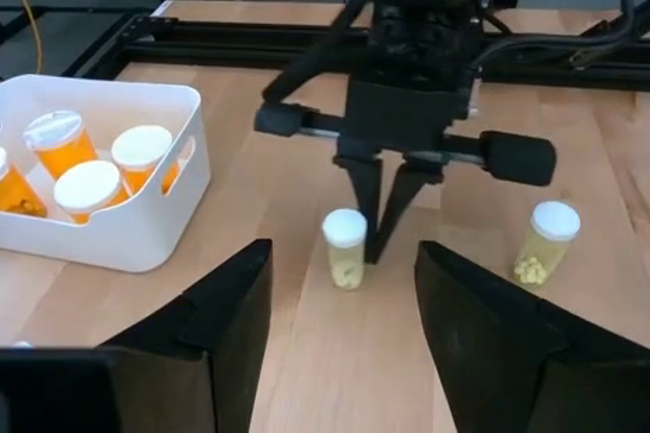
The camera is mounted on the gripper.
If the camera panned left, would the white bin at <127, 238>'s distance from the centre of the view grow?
no
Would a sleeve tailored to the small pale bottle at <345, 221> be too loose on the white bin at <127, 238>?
no
